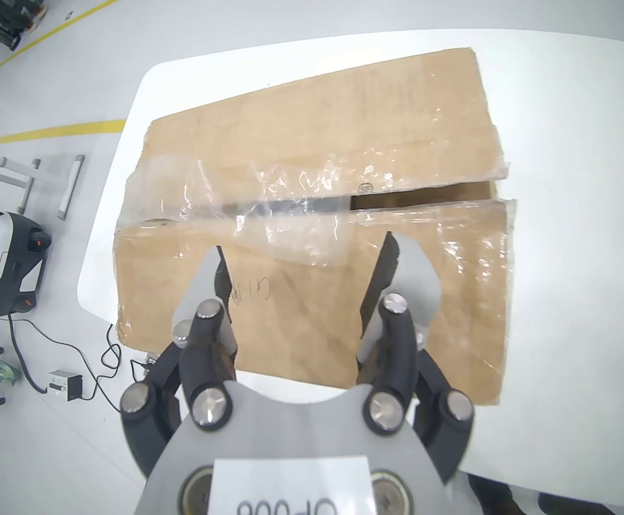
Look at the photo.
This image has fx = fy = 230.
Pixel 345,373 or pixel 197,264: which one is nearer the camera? pixel 345,373
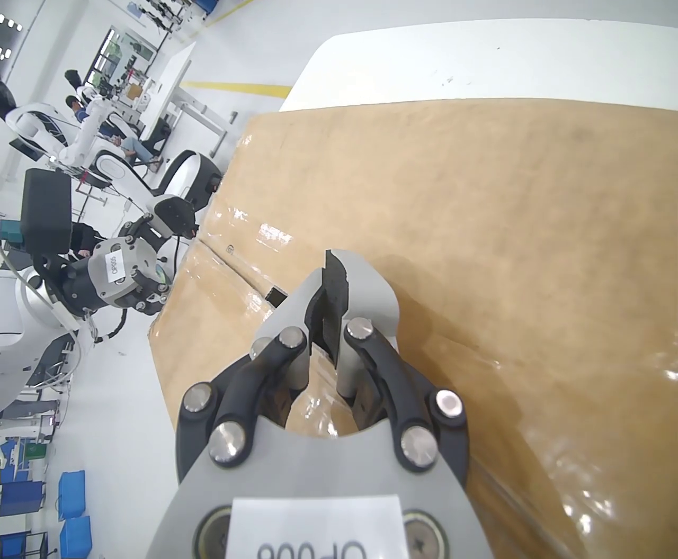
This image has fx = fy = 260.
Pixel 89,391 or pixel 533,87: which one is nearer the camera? pixel 533,87
